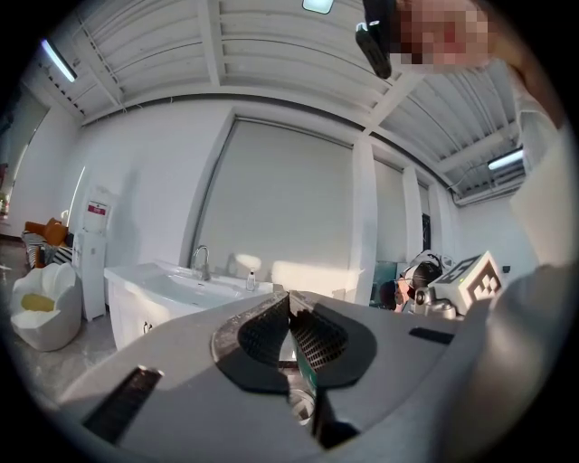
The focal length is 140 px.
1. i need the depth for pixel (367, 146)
1.47 m.
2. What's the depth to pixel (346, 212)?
1.41 m.
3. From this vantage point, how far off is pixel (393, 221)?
1.55 m.
